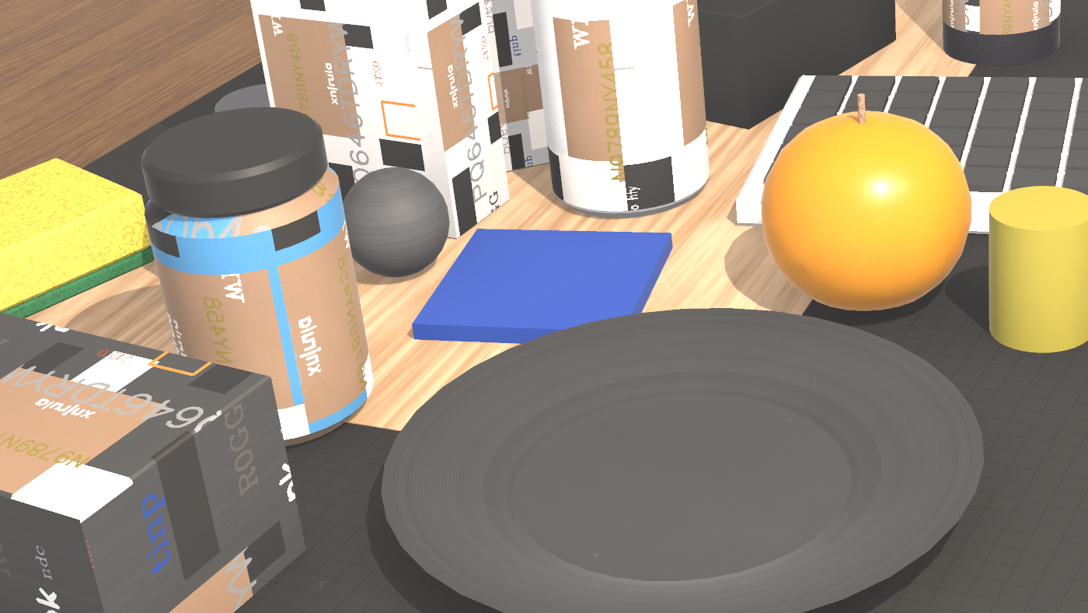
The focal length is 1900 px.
how far the spot at [252, 416] from the cylinder at [1039, 268]
Measure in centimeters. A rough figure will do. Leave out the unit.
26

I'd like the distance from the camera to the ball at [395, 222]. Measure in centimeters. A rough figure will do. Leave out the unit.
72

How far from the camera would you say the tile at [541, 283] is (centimeters)? A rough figure will do. Leave out the unit.
71

If I'm looking through this camera, how far away is the cylinder at [1039, 268] (centimeters)? A rough figure will do. Leave out the unit.
63

How far does the tile at [541, 283] sit from the jar at [260, 260] (centimeters)? A rough figure will do. Leave out the unit.
14

The jar at [260, 260]: more than 81 centimeters from the lens or not?
no

Depth-wise, the spot at [430, 497] or the spot at [798, 129]: which comes first?
spot at [430, 497]

